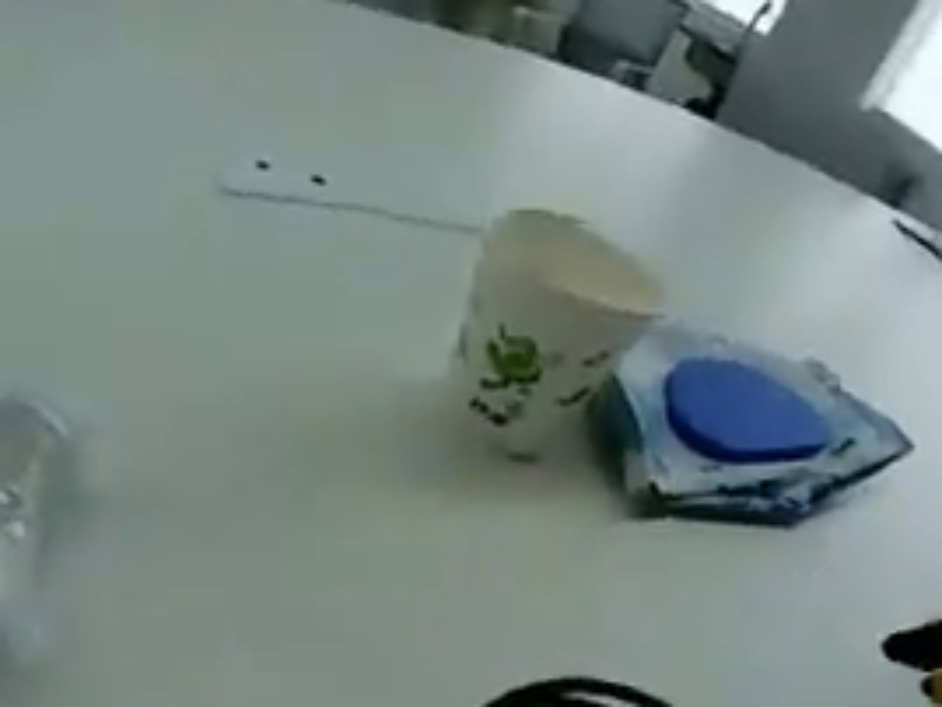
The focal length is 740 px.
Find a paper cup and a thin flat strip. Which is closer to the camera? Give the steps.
Paper cup: at (548, 330), depth ≈ 25.6 cm
Thin flat strip: at (330, 187), depth ≈ 40.8 cm
Compare the depths: 25.6 < 40.8
Answer: paper cup
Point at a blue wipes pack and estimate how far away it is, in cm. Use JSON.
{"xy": [744, 425], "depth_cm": 36.3}
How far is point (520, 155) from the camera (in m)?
0.587
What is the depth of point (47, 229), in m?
0.278
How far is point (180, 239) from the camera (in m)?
0.313
